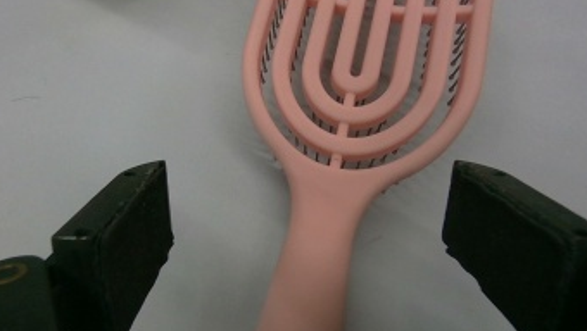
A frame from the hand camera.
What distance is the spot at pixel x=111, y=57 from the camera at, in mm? Roughly 154 mm.
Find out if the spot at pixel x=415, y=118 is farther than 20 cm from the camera No.
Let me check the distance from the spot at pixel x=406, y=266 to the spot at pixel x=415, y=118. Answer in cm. Roughly 5.3 cm.
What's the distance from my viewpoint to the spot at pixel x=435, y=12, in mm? Roughly 121 mm.
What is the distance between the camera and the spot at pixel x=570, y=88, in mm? Roughly 153 mm.
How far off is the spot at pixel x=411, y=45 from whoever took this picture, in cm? Roughly 12.0 cm.
